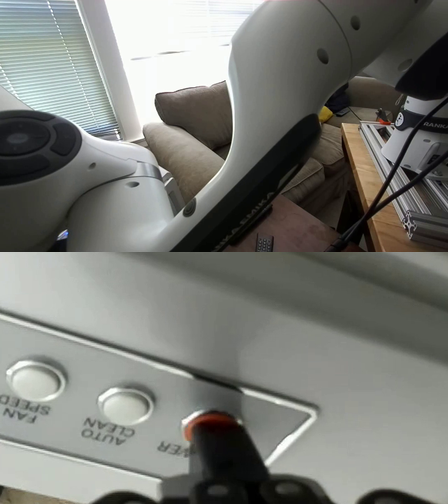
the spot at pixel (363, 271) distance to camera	6.2 in
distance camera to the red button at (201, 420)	6.6 in
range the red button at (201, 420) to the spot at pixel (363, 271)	2.2 in
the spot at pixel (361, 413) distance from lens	7.0 in
